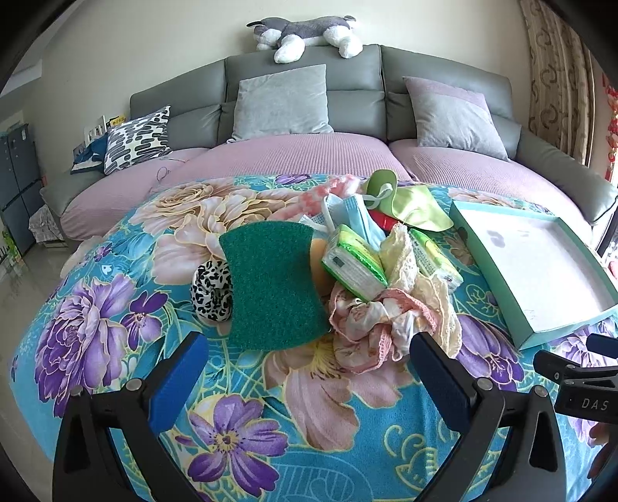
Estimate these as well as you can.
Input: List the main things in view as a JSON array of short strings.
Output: ["sofa", "cushions", "plush toy", "curtain", "floral tablecloth", "green scouring pad", "green and white packets", "crumpled fabric pieces", "shallow open box", "gripper jaws"]
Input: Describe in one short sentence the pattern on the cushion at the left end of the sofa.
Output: The cushion has a black and white pattern of irregular marks.
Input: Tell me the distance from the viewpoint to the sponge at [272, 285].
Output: 16.9cm
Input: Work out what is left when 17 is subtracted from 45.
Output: 28
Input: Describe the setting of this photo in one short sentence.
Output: It is a living room with a large sofa behind a cloth-covered table.
